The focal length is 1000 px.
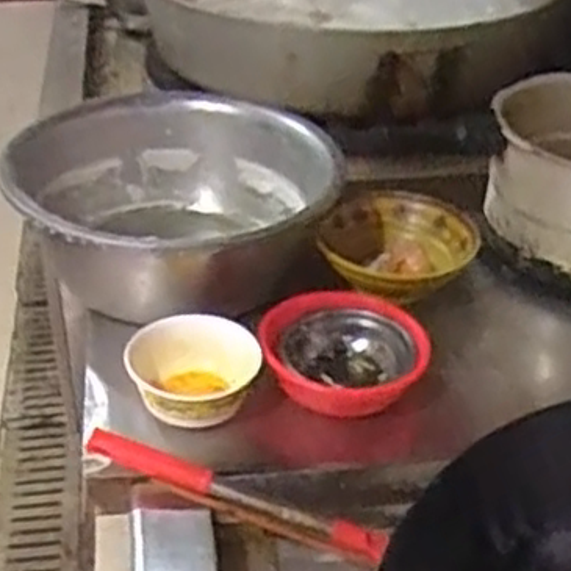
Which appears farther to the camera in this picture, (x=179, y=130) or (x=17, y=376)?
(x=17, y=376)

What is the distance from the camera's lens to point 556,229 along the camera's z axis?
1210 millimetres

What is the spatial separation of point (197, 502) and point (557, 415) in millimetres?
355

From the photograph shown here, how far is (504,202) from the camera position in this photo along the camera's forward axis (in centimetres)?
122.6

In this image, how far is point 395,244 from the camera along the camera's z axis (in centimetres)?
124.7

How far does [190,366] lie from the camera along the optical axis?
3.581 ft

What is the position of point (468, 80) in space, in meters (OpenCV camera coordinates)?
(0.289, -0.323, 1.632)

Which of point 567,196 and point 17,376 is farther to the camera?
point 17,376

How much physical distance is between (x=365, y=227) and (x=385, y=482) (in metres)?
0.374

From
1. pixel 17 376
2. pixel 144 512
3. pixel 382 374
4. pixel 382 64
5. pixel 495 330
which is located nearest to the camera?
pixel 144 512

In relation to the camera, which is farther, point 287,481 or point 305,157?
point 305,157

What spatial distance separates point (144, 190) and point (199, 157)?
8.6 cm

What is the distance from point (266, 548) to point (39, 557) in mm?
1002

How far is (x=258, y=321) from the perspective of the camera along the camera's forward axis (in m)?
1.124

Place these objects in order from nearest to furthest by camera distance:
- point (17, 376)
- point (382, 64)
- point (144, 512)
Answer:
point (144, 512)
point (382, 64)
point (17, 376)

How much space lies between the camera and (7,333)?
7.700 ft

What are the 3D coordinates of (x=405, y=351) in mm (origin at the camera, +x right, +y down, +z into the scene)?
(128, 71, 1073)

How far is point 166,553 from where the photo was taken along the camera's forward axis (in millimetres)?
914

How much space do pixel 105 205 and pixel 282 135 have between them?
9.99 inches

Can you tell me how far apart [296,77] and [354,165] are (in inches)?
6.36

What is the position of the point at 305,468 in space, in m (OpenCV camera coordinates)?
(0.020, 0.186, 1.005)

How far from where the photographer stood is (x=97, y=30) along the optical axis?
6.243 ft

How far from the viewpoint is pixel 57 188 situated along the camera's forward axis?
1274 millimetres
